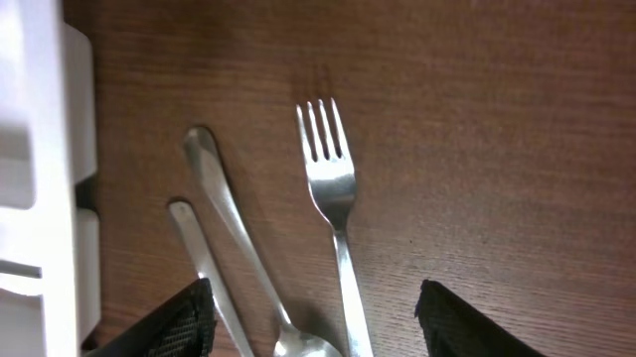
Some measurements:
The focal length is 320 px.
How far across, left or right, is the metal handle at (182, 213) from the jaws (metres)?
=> Left by 0.08 metres
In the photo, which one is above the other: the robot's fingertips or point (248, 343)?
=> The robot's fingertips
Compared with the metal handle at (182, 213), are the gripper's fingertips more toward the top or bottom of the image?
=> Bottom
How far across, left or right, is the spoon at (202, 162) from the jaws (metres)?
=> Left by 0.07 metres
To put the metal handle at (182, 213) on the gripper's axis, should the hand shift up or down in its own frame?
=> Down
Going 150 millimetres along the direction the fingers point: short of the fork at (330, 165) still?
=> No
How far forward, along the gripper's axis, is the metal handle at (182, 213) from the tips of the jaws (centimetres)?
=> 10 centimetres
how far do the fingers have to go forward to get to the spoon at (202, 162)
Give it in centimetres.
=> 10 centimetres
